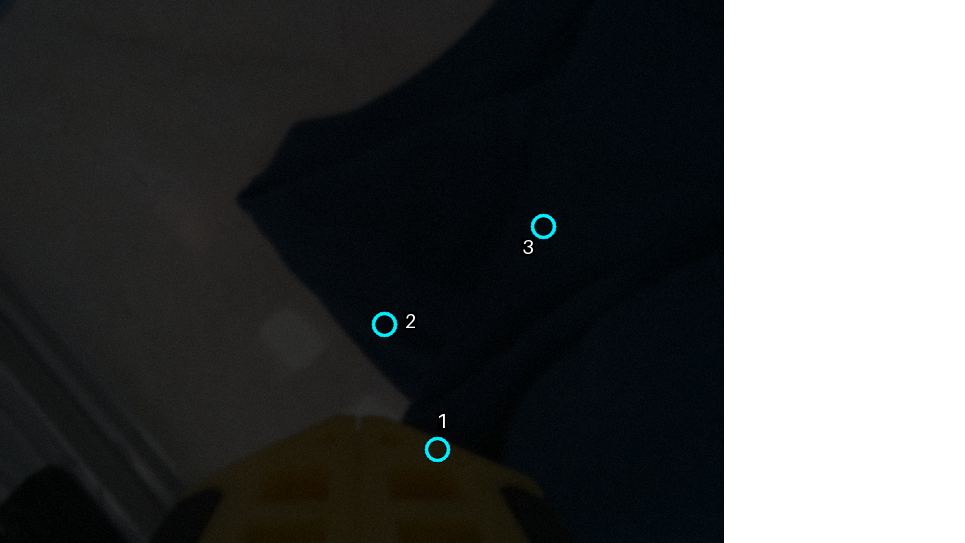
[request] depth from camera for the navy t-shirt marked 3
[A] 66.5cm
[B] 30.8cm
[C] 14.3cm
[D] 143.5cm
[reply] C
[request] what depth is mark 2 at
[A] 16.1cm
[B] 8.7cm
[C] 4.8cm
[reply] A
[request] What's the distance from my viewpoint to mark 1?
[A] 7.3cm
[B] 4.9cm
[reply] A
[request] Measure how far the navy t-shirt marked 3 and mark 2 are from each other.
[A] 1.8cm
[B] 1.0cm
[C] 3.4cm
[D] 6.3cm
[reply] D
